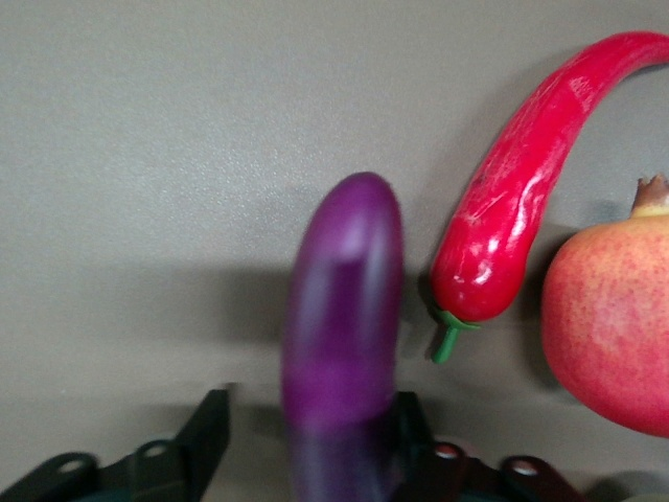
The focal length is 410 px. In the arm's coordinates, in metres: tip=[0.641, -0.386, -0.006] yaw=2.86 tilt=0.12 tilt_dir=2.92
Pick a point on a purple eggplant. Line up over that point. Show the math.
Purple eggplant: at (342, 316)
Going straight down, the gripper lands at: (312, 408)
Error right in the image: about 0.009 m
Error up in the image: about 0.046 m
Image right, in the arm's axes = (cos(yaw), sin(yaw)) = (cos(2.86), sin(2.86)) = (-0.961, 0.278)
Image up, in the arm's axes = (-sin(yaw), cos(yaw)) = (-0.278, -0.961)
Move = error right * image right + error up * image up = 0.009 * (-0.961, 0.278) + 0.046 * (-0.278, -0.961) = (-0.021, -0.042) m
Goal = tip + move = (0.641, -0.386) + (-0.021, -0.042) = (0.620, -0.428) m
Length of the move = sqrt((-0.021)^2 + (-0.042)^2) = 0.047 m
Already lined up (within 0.02 m)? 0.047 >= 0.02, so no
